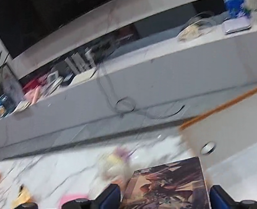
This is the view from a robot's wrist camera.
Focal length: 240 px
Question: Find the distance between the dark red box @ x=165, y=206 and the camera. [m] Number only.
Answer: 0.110

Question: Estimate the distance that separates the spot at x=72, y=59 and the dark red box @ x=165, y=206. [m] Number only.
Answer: 1.774

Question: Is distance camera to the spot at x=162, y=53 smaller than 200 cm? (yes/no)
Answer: yes

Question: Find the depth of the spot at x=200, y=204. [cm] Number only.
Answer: 10.3

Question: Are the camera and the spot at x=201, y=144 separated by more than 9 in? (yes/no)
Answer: yes

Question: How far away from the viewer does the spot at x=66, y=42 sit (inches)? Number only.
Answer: 70.1

